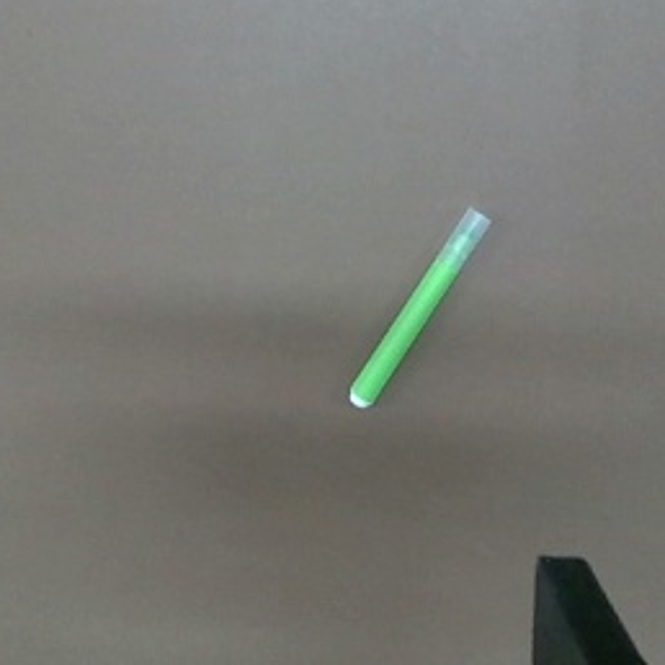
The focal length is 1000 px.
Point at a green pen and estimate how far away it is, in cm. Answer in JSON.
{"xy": [398, 338], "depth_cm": 56.7}
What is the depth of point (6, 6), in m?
0.57
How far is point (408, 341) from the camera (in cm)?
56.8
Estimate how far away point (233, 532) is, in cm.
59.8
